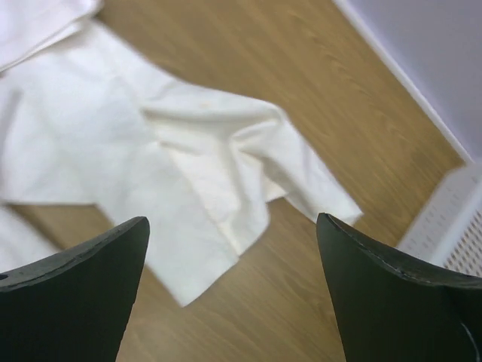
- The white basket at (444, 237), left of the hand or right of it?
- right
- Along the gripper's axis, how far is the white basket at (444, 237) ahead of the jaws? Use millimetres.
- 86 mm
